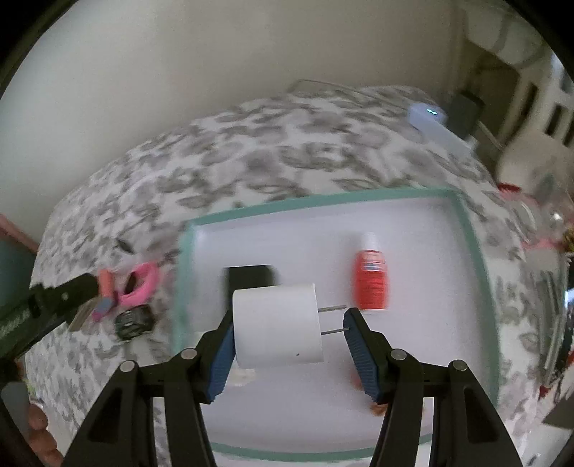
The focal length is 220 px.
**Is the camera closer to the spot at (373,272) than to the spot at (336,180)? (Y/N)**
Y.

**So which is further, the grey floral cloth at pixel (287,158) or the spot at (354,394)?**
Looking at the grey floral cloth at pixel (287,158) and the spot at (354,394), the one further back is the grey floral cloth at pixel (287,158).

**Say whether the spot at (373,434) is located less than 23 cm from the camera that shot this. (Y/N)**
Y.

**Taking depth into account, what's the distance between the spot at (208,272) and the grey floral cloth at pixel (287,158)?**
As the crow flies, the spot at (208,272) to the grey floral cloth at pixel (287,158) is 17.0 cm.

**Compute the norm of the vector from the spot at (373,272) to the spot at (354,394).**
The real-world distance between the spot at (373,272) and the spot at (354,394) is approximately 10.6 cm.

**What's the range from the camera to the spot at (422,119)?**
The distance between the lens and the spot at (422,119) is 24.1 cm.

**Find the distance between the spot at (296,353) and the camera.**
Seen from the camera, the spot at (296,353) lies at a depth of 9.4 cm.

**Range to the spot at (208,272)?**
The spot at (208,272) has a depth from the camera of 22.1 cm.

